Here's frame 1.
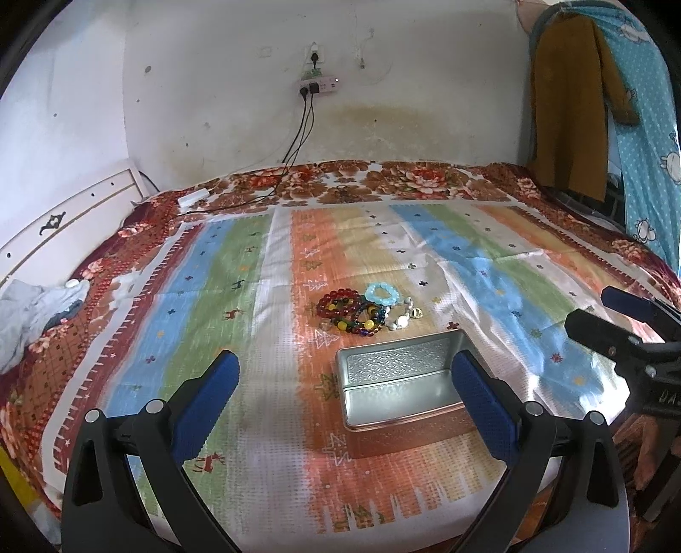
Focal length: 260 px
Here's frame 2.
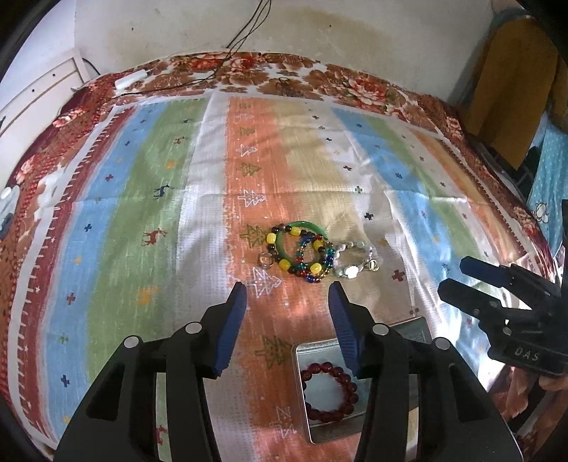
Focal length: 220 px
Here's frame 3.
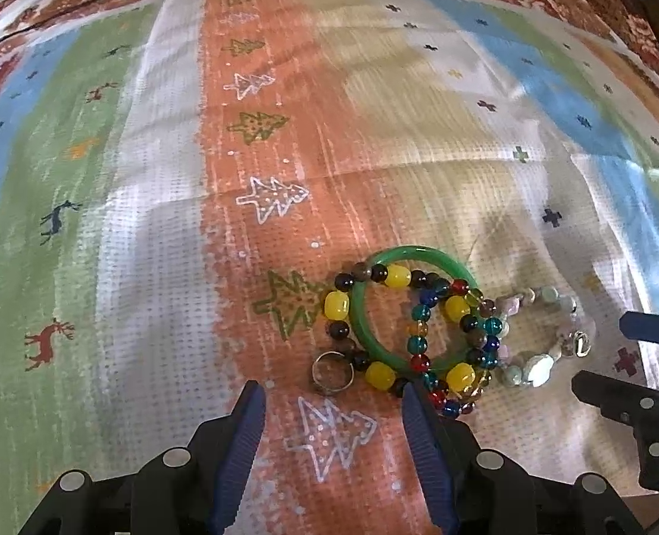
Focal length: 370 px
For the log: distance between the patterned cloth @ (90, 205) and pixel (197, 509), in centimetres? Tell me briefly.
The straight-line distance between the patterned cloth @ (90, 205) and pixel (197, 509) is 21.2 cm.
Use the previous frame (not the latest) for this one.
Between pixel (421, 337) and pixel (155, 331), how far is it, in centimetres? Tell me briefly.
The distance separating pixel (155, 331) and pixel (421, 337) is roughly 28.0 cm.
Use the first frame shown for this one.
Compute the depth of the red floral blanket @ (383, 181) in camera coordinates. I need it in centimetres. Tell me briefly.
Seen from the camera, the red floral blanket @ (383, 181) lies at a depth of 100.5 cm.
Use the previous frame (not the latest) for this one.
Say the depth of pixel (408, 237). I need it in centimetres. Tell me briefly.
Pixel (408, 237) appears at a camera distance of 33.6 cm.
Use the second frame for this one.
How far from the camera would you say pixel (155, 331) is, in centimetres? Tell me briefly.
The estimated depth of pixel (155, 331) from the camera is 18.6 cm.
